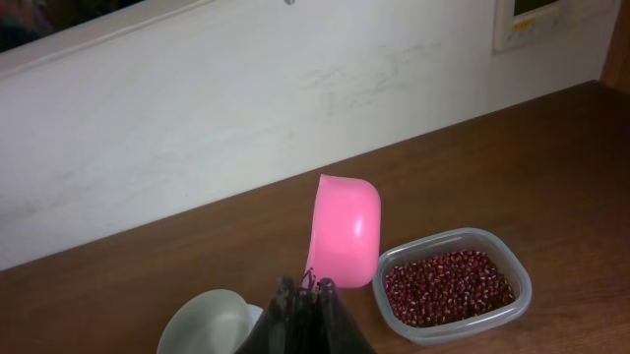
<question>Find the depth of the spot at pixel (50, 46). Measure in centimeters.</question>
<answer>50cm</answer>
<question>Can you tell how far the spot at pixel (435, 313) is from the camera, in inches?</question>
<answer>14in</answer>
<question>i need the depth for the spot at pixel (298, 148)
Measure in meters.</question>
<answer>0.68m</answer>
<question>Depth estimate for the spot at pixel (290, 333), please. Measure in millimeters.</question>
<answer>64mm</answer>
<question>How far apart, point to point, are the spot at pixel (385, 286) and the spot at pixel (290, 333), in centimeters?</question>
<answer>36cm</answer>
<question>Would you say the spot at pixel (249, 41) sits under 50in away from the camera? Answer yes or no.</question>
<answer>Yes</answer>
